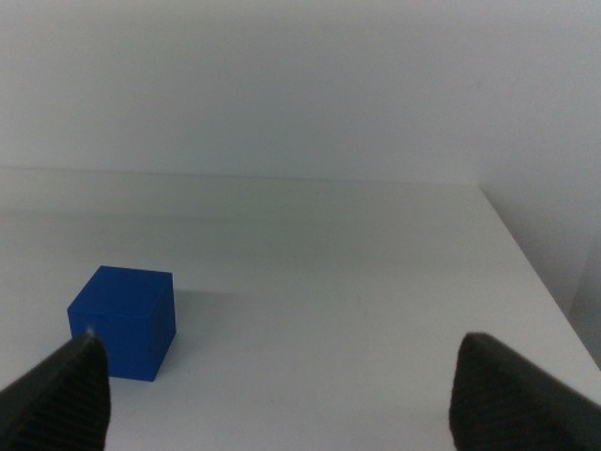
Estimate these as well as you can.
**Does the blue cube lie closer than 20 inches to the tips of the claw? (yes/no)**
Yes.

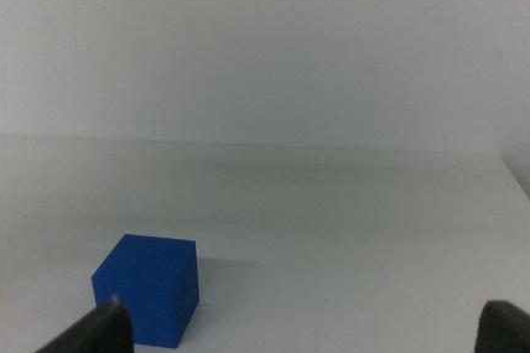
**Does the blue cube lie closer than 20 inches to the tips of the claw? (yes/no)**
Yes.

